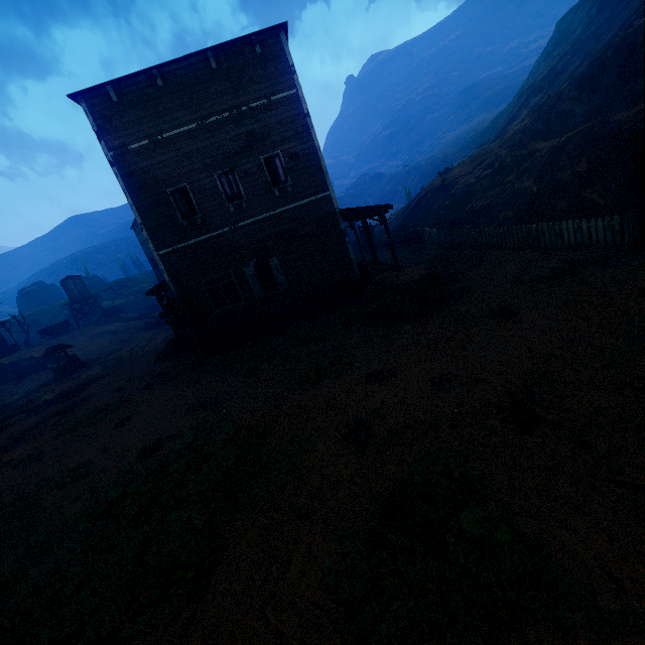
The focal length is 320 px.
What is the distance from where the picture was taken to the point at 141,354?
71.6ft

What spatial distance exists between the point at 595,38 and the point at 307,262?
44.9 m

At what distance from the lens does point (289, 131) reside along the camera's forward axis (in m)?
13.1

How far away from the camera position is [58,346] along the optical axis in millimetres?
24250

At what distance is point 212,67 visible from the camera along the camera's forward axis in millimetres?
12266

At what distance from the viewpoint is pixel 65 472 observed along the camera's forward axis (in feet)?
29.2

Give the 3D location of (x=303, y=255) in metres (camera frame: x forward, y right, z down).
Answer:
(14.36, -0.83, -2.98)

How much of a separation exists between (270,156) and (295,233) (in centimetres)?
319

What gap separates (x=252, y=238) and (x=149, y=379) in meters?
8.08

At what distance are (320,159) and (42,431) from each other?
1595 centimetres

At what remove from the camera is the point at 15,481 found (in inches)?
374

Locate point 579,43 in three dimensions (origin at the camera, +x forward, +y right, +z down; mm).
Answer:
(36469, 29118, -31511)

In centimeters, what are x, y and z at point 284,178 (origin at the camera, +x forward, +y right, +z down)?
(1366, -160, -608)

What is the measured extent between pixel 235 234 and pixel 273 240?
1.63 metres

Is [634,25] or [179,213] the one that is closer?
[179,213]

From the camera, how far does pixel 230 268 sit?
46.2 ft

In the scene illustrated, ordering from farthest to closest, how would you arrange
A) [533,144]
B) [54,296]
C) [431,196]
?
[54,296]
[431,196]
[533,144]

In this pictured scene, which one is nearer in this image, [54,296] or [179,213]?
[179,213]

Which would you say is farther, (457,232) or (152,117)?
(457,232)

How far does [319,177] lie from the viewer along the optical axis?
13664 mm

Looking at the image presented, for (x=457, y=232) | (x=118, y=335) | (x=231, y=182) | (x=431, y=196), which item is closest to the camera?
(x=457, y=232)

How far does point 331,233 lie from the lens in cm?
1426

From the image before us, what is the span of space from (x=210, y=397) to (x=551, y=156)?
1921 centimetres
